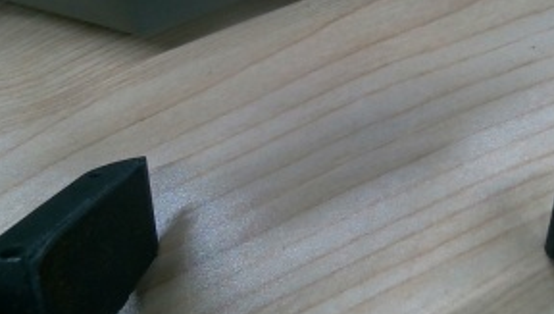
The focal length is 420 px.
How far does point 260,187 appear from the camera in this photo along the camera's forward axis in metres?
0.140

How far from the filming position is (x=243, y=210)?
13.6 centimetres

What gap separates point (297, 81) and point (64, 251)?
0.106 meters

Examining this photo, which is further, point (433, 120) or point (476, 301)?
point (433, 120)

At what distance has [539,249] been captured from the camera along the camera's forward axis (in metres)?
0.124

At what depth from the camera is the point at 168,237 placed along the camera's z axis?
0.440 ft

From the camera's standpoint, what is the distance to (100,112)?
0.519ft

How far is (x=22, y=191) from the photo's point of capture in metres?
0.145

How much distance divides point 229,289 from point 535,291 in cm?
9.1

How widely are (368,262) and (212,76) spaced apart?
90 millimetres

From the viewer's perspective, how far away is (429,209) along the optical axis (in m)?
0.132

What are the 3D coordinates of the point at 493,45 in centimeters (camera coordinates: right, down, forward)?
(8.8, -4.5, 16.2)

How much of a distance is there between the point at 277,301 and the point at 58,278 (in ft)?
0.217

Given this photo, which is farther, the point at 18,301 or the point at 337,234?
the point at 337,234

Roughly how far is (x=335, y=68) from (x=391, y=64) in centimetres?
2.2

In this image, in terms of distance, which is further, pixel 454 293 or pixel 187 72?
pixel 187 72

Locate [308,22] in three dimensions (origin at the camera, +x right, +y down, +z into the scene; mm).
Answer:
(13, -56, 173)

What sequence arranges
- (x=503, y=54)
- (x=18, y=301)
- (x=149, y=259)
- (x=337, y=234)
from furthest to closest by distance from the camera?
(x=503, y=54), (x=337, y=234), (x=149, y=259), (x=18, y=301)

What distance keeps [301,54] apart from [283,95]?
0.021 meters

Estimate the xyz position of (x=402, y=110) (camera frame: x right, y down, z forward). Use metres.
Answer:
(0.046, -0.017, 0.150)

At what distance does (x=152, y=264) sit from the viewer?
129mm

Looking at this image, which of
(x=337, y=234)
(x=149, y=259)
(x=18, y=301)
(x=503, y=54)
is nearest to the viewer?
(x=18, y=301)

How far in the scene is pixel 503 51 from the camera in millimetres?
160
